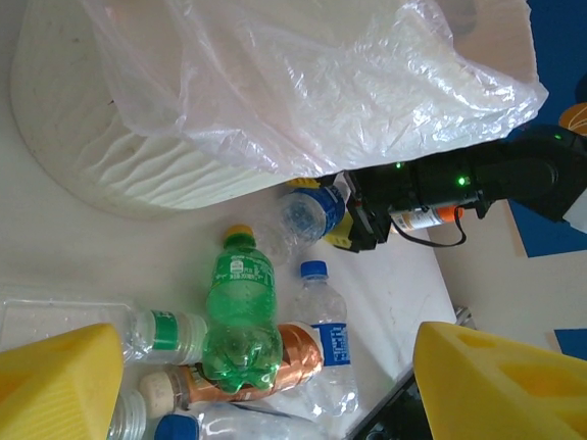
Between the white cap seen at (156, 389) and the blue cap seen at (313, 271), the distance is 8 inches.
